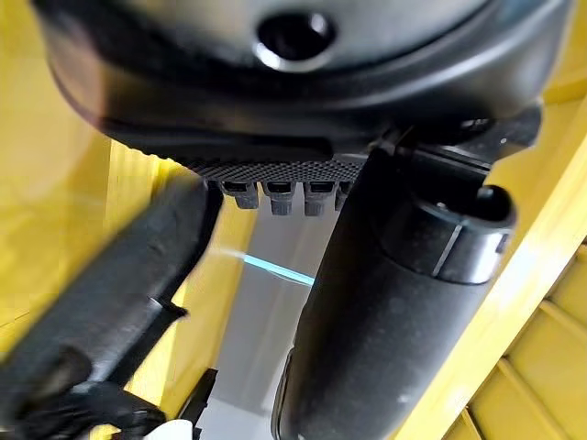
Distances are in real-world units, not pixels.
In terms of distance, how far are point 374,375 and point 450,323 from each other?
26mm

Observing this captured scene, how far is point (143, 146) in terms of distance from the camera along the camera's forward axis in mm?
76

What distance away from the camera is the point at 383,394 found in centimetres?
7.9

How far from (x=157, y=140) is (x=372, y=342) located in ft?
0.25

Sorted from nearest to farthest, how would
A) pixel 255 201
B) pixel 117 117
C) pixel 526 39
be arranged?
pixel 526 39 → pixel 117 117 → pixel 255 201

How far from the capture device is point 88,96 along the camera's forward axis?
61 mm

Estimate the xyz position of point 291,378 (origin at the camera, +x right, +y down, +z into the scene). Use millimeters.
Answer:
(-5, 51, 96)

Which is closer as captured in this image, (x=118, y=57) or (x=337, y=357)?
(x=118, y=57)

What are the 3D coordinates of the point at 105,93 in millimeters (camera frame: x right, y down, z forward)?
(-43, -29, 59)

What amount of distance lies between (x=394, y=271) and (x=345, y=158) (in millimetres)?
34

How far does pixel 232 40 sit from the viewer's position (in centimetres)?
4.7

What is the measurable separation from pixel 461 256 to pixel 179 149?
0.07m

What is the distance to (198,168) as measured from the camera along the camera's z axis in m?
0.08

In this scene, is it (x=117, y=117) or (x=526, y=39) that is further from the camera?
(x=117, y=117)

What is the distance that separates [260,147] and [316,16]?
0.03 metres

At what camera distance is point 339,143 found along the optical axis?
0.06 metres

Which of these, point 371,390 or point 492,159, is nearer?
point 492,159

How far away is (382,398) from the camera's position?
0.08 metres

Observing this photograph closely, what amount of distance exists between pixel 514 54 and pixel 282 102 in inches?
1.56

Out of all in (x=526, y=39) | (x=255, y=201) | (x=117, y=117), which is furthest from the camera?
(x=255, y=201)

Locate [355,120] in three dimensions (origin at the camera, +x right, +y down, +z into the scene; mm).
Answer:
(10, -23, 57)

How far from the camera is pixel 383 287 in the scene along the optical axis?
0.07 meters

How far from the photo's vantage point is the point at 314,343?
0.278ft
